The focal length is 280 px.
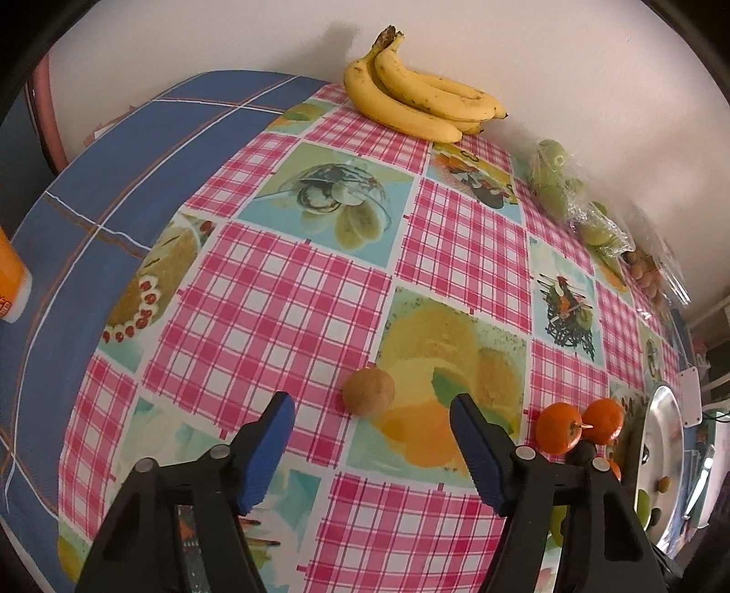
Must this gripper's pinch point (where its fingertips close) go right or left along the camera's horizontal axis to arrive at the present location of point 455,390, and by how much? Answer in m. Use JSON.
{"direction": "right", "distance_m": 0.053}

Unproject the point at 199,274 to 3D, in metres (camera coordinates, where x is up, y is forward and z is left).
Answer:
(0.029, 0.152, 0.108)

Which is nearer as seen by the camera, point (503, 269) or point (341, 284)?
point (341, 284)

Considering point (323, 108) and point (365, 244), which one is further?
point (323, 108)

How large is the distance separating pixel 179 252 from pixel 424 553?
24.4 centimetres

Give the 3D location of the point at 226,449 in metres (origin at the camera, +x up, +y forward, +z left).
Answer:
(-0.034, 0.063, 0.038)

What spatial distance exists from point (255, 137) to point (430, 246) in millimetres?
203

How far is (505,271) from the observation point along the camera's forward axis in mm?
217

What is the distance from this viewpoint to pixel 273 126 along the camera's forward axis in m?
0.230

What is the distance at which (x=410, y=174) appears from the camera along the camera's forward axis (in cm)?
23.7

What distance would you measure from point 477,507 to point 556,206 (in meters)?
0.323

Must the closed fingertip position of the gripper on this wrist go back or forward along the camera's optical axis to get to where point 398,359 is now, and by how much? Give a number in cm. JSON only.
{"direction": "forward", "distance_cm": 3.2}

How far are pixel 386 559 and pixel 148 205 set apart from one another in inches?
11.76

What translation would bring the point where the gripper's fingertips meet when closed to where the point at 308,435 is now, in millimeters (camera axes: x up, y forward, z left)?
(-24, 3, 32)

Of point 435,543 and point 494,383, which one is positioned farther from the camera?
point 494,383

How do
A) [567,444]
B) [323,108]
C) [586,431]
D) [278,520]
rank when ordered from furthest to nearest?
[323,108]
[586,431]
[567,444]
[278,520]

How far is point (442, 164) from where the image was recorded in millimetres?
261

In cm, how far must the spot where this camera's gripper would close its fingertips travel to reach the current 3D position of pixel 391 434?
3.2

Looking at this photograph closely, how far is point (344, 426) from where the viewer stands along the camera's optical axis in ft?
0.459

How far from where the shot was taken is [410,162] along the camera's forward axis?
0.807 ft

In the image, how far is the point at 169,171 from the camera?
179mm

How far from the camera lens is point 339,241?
0.609ft

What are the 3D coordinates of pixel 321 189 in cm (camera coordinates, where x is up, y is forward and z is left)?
(10.5, 20.3, 3.9)

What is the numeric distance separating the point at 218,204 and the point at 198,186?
0.035 m

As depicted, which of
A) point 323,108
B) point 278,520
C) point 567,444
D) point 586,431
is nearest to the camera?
point 278,520

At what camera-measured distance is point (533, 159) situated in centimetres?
28.0

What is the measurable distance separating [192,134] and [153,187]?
0.090 metres
